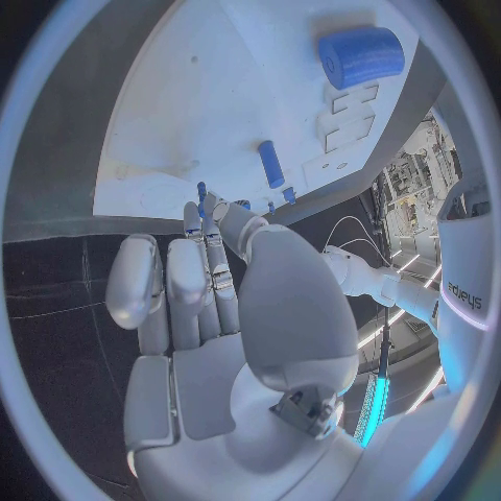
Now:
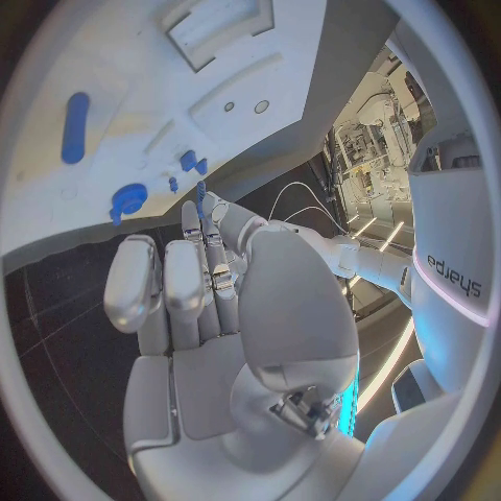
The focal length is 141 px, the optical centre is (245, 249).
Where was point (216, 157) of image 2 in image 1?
[301, 192]
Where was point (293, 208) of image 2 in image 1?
[346, 238]
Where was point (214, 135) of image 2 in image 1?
[308, 179]
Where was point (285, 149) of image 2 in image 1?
[344, 188]
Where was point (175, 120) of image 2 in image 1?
[294, 168]
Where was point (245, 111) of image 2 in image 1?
[332, 168]
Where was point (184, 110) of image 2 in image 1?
[301, 164]
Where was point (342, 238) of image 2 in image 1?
[386, 270]
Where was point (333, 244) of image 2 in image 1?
[377, 274]
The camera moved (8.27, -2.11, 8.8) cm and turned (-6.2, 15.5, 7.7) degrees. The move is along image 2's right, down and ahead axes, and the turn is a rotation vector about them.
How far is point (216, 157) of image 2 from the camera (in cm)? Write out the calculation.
Match in image 1: (301, 192)
Lens distortion: too large to triangulate
Estimated depth ≈ 23.6 cm
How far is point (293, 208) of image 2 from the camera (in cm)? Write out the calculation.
Match in image 1: (346, 238)
Lens distortion: too large to triangulate
Estimated depth ≈ 69.6 cm
